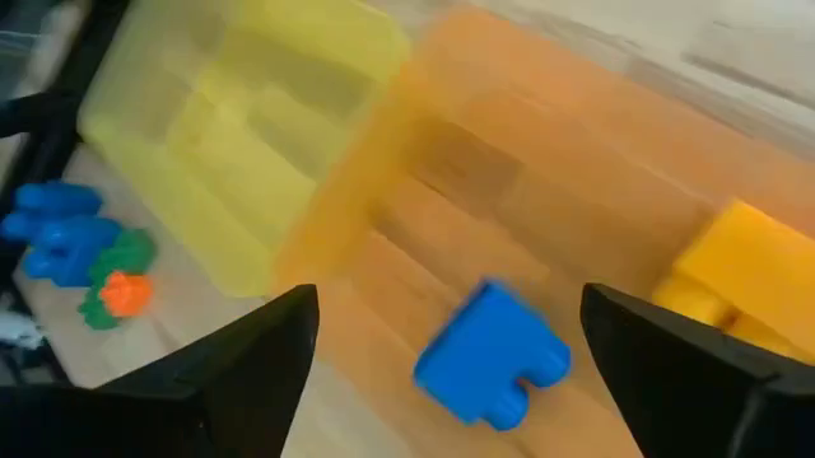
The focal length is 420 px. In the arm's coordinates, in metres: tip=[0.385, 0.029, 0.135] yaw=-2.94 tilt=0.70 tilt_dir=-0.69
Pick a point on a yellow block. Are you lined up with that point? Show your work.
Yellow block: at (737, 275)
Where the gripper would land if it went straight down: (552, 298)
Gap right in the image ≈ 0.081 m
Gap up in the image ≈ 0.010 m
Image right, in the arm's axes = (cos(yaw), sin(yaw)) = (cos(-2.94), sin(-2.94)) = (-0.980, -0.200)
Image up, in the arm's axes = (-sin(yaw), cos(yaw)) = (0.200, -0.980)
Move = gap right × image right + gap up × image up = 0.081 × (-0.980, -0.200) + 0.010 × (0.200, -0.980) = (-0.077, -0.026) m
New position = tip + move = (0.385, 0.029) + (-0.077, -0.026) = (0.308, 0.003) m
Length of the move = √((-0.077)² + (-0.026)²) = 0.081 m
Lined up (within 0.02 m)? 0.081 ≥ 0.02, so no
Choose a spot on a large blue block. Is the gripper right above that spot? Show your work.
Large blue block: at (490, 354)
Where the gripper would land if it went straight down: (552, 298)
Gap right in the image ≈ -0.023 m
Gap up in the image ≈ -0.026 m
Image right, in the arm's axes = (cos(yaw), sin(yaw)) = (cos(-2.94), sin(-2.94)) = (-0.980, -0.200)
Image up, in the arm's axes = (-sin(yaw), cos(yaw)) = (0.200, -0.980)
Move = gap right × image right + gap up × image up = -0.023 × (-0.980, -0.200) + (-0.026) × (0.200, -0.980) = (0.017, 0.030) m
New position = tip + move = (0.385, 0.029) + (0.017, 0.030) = (0.402, 0.059) m
Length of the move = √(0.017² + 0.030²) = 0.034 m
Lined up (within 0.02 m)? 0.034 ≥ 0.02, so no
